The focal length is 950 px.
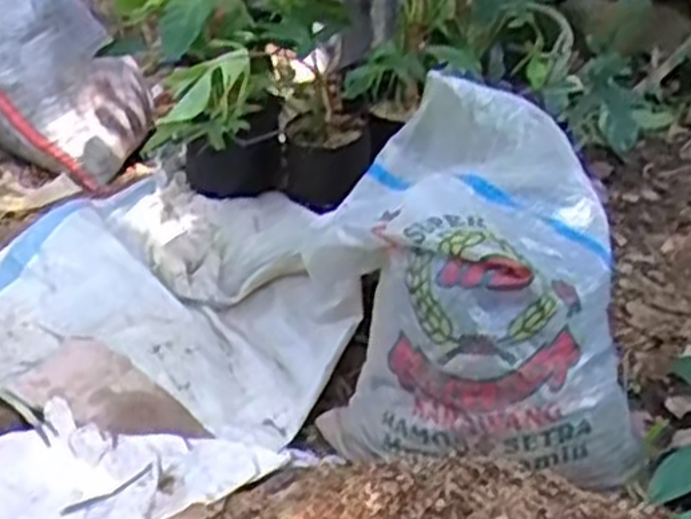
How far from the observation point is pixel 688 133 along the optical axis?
6.404 ft

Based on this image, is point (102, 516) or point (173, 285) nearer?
point (102, 516)

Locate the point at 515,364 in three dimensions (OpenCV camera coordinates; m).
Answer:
(0.210, 0.130, 1.173)

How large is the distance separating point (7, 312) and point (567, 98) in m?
1.037

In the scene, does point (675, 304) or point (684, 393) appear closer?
point (684, 393)

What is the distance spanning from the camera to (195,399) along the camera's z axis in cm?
138.4

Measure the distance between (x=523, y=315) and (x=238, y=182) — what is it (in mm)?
756

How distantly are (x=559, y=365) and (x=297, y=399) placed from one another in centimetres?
42.6

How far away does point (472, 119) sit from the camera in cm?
137.5

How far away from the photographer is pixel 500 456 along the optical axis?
119.6 cm

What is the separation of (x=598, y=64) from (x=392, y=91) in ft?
1.242

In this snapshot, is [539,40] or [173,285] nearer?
[173,285]

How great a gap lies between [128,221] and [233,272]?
245 millimetres

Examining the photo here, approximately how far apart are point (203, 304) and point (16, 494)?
1.531 ft

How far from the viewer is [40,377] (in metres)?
1.350

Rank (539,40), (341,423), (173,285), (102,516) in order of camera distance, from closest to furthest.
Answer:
(102,516) → (341,423) → (173,285) → (539,40)

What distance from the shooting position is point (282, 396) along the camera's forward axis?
4.686 feet

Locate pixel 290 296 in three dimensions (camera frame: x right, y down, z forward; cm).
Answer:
(-8.7, 5.9, 150.9)

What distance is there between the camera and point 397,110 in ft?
5.391

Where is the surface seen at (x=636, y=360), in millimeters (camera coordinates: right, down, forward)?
(466, 161, 1512)

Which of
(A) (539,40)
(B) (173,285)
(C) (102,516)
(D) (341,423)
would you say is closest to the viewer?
(C) (102,516)

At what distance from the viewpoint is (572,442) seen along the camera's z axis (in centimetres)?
121.7

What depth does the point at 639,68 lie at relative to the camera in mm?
2051
